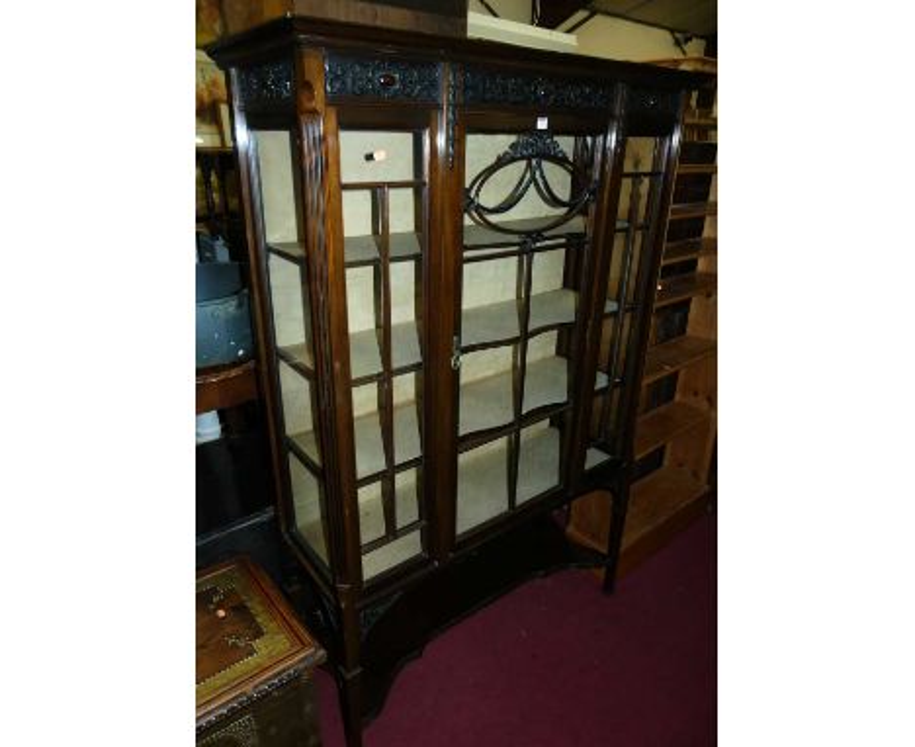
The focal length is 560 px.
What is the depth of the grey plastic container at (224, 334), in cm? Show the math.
Edge pixels: (225, 297), (225, 365)
True span ≈ 20.4 cm
Apparent span = 365 - 297 = 68 px
Depth = focal length * true span / apparent span = 560 * 20.4 / 68 = 168.0 cm
